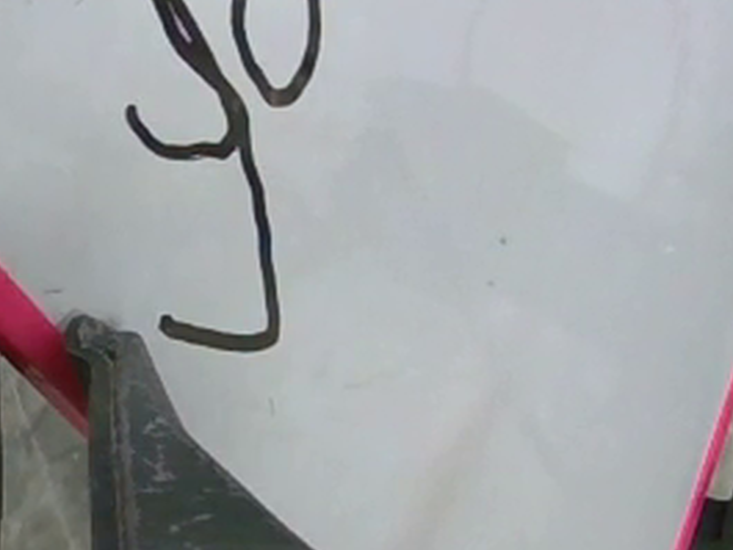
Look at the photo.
**How far back from the lens is the point at (73, 313), in centimetres?**
14.1cm

**I'd like to know the distance between the point at (438, 214) and the point at (482, 153). Answer in centimetres.**
1.8cm

**how far is the point at (73, 313) from the point at (34, 545) in real life
Answer in centimetres.**
16.4cm

